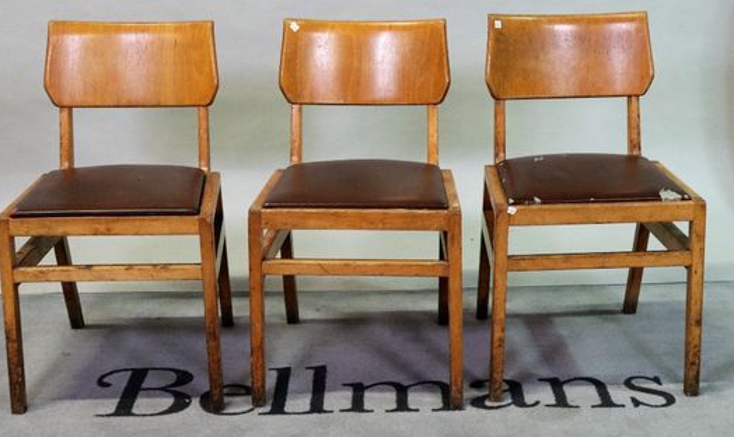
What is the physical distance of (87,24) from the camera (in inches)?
125

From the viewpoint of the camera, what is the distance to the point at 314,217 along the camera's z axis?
2794 millimetres

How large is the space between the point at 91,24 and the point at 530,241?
1.60 m

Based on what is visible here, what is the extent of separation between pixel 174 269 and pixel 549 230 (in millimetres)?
1700

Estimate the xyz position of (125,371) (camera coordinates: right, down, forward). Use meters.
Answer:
(-0.59, 0.37, 3.09)

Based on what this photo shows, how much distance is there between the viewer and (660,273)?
370cm

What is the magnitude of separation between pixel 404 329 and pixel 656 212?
81 cm

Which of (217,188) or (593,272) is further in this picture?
(593,272)

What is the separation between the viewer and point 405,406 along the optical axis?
9.40ft

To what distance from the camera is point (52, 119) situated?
4222 millimetres

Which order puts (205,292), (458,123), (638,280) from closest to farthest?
(205,292) < (638,280) < (458,123)

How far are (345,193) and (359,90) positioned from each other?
1.52 feet

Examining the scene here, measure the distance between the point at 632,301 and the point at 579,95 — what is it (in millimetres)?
593

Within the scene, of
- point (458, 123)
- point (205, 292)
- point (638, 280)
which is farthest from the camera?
point (458, 123)

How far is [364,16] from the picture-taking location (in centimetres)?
405

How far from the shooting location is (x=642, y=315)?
3.41 m

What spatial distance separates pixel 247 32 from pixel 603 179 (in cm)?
158

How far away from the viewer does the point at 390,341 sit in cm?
326

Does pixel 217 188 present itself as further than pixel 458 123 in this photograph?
No

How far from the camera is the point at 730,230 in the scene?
4.02 m

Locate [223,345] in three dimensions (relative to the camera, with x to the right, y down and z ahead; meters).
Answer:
(-0.37, 0.33, 3.26)

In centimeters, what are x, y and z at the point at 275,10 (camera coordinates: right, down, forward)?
(-29, -67, 407)

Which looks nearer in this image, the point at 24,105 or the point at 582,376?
the point at 582,376
